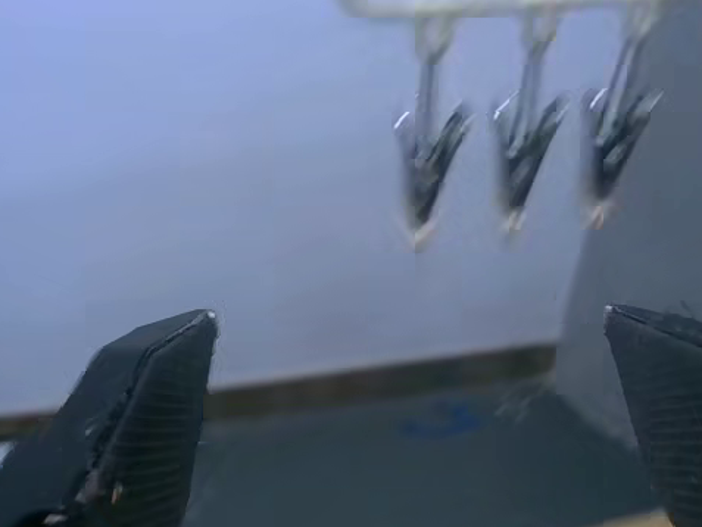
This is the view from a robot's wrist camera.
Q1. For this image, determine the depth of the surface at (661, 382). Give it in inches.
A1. 3 in

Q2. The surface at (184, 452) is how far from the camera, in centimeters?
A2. 8 cm

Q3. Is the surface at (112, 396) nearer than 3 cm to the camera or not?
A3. no

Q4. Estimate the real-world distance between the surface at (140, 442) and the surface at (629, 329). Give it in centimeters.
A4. 8 cm

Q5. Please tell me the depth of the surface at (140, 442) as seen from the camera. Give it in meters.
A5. 0.07 m

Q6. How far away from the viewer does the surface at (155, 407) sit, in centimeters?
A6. 7 cm

